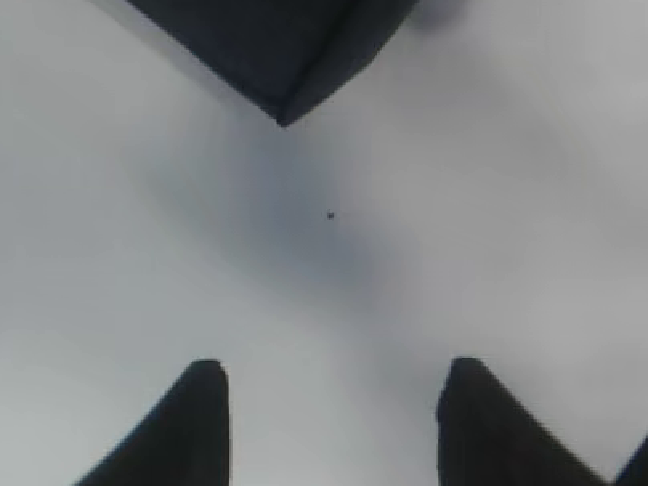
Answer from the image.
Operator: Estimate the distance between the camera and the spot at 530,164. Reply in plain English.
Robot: Approximately 10.5in.
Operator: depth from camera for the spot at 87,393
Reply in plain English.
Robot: It's 9.7in away.
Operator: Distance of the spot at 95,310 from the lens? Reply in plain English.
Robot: Around 9.8in.
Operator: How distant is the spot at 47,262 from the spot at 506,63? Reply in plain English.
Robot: Around 6.5in, point to point.
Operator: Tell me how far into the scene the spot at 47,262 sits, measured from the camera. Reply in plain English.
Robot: 9.8in, roughly.
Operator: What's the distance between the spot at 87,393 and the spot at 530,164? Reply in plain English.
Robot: Around 6.4in, point to point.
